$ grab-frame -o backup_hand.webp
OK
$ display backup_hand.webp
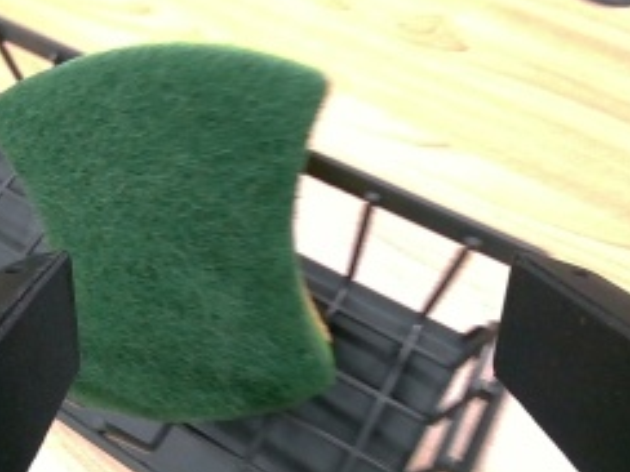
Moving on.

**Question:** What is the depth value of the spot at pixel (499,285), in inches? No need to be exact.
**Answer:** 10 inches

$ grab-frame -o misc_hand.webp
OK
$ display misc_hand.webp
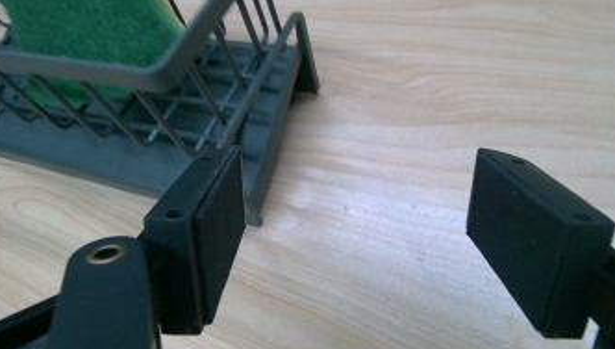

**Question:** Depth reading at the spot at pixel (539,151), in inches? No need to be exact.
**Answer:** 8 inches

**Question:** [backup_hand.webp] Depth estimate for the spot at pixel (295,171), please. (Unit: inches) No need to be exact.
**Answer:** 5 inches

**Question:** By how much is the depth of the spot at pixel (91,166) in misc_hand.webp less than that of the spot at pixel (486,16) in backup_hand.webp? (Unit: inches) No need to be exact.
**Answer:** 4 inches

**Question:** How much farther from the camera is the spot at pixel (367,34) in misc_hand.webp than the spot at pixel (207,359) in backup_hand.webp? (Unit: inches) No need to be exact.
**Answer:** 5 inches

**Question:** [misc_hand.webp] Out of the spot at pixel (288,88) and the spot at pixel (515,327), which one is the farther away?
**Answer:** the spot at pixel (288,88)

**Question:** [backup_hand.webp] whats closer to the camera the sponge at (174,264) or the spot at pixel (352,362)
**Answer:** the sponge at (174,264)

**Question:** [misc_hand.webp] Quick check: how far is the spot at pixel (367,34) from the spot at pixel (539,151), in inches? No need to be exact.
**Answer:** 5 inches

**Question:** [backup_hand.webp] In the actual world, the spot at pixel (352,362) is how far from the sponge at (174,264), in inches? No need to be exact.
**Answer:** 3 inches

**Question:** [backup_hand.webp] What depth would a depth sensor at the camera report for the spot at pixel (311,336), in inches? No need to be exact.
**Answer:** 6 inches

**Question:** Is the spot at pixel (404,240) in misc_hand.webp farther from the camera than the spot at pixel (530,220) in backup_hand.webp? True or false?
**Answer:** false

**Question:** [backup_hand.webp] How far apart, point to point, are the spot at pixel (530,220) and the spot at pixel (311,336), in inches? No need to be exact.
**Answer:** 6 inches

